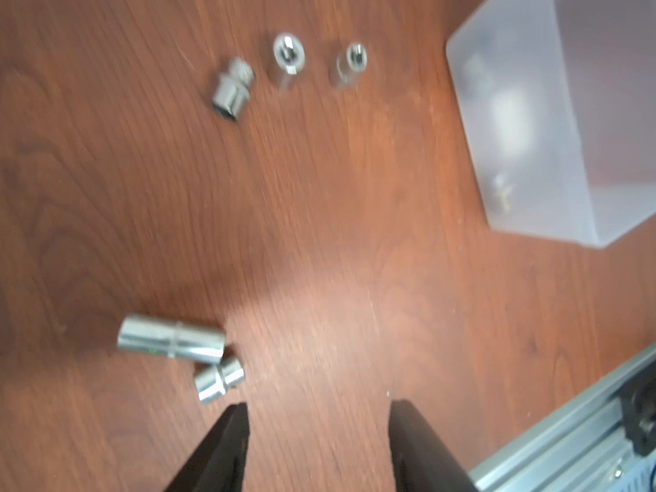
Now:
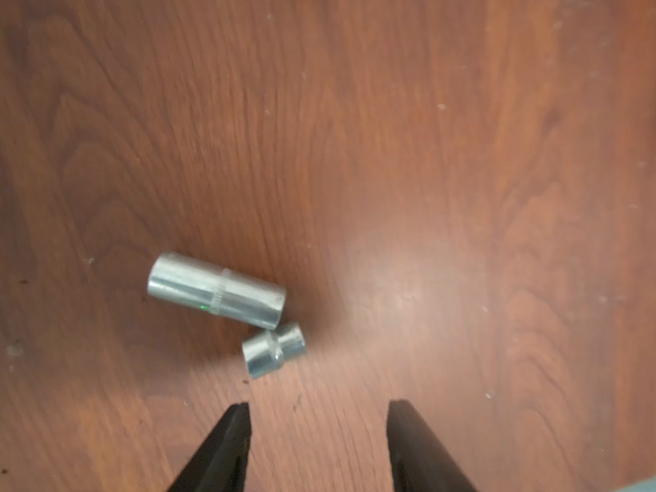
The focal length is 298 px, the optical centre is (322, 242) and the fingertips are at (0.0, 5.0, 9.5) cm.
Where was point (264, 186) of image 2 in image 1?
[206, 257]
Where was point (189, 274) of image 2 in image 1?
[150, 328]
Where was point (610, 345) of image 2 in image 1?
[464, 343]
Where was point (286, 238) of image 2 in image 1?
[224, 293]
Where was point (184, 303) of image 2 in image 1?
[146, 352]
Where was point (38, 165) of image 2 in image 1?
[21, 257]
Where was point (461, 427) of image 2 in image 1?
[371, 422]
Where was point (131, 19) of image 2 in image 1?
[101, 151]
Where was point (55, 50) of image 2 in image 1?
[40, 174]
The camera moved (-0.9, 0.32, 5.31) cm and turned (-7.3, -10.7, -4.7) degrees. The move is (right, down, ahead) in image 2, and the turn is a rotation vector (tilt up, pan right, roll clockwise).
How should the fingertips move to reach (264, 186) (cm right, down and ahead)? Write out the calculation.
Same point in image 1: (206, 257)
Lens distortion: small, but non-square pixels can throw off triangulation
Depth ≈ 11.8 cm
Right of the camera = (x − centre x) × depth / focal length = (264 − 322) × 11.8 / 298 = -2.3 cm
Down from the camera = (y − centre y) × depth / focal length = (186 − 242) × 11.8 / 298 = -2.2 cm
From the fingertips = (right, down, depth) − fingertips = (-2.3, -2.2, 11.8) − (0.0, 5.0, 9.5) = (-2.3, -7.2, 2.3) cm
Between the fingers? no
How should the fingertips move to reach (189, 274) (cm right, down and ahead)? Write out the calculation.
Same point in image 1: (150, 328)
Lens distortion: small
With the camera's turn undone = (150, 328) rotated by (7.3, 10.7, 4.7) degrees = (217, 272)
Parallax in x = 217 − 189 = 28 px
Pixels from centre = 217 − 322 = -105 px
Depth = (focal length × move right − pixels from centre × move ahead) / parallax = (298 × (-0.9) − (-105) × 5.31) / 28 = (-268.2 − (-557.55)) / 28 = 289.35 / 28 = 10.3 cm
Right of the camera = (x − centre x) × depth / focal length = (189 − 322) × 10.3 / 298 = -4.6 cm
Down from the camera = (y − centre y) × depth / focal length = (274 − 242) × 10.3 / 298 = 1.1 cm
From the fingertips = (right, down, depth) − fingertips = (-4.6, 1.1, 10.3) − (0.0, 5.0, 9.5) = (-4.6, -3.9, 0.8) cm
Between the fingers? no
